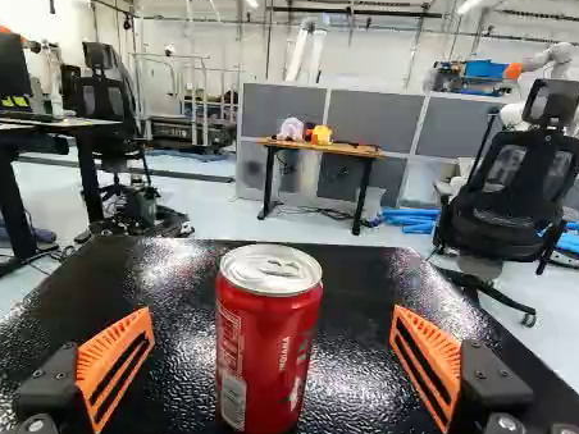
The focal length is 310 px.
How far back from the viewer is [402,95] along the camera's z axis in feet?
9.262

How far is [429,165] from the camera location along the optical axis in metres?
2.959

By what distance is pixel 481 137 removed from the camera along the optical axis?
111.45 inches

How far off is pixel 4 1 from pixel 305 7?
568.3 centimetres

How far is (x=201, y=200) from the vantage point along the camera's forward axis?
323.2cm

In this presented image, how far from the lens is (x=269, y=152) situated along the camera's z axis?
2.800 metres

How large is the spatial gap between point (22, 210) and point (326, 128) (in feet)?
7.297

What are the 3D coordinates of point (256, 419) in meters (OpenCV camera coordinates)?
(-0.019, 0.121, 0.169)

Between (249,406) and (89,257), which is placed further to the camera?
(89,257)

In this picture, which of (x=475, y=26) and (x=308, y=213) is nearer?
(x=308, y=213)

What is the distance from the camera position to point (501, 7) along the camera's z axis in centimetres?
653.5

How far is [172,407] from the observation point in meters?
0.189

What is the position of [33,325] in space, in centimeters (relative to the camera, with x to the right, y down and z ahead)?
(-22.3, 9.5, 24.2)

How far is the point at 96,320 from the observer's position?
0.258 m

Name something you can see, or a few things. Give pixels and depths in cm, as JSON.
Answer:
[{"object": "orange-topped table", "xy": [319, 145], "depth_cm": 268.6}, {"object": "red drink can", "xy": [268, 339], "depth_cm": 15.3}, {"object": "office chair", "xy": [513, 192], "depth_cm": 153.3}]

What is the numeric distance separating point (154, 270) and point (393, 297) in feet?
0.932

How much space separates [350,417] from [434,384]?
9.7 centimetres

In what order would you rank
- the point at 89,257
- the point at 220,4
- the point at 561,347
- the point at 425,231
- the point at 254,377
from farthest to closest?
the point at 220,4 > the point at 425,231 > the point at 561,347 > the point at 89,257 > the point at 254,377
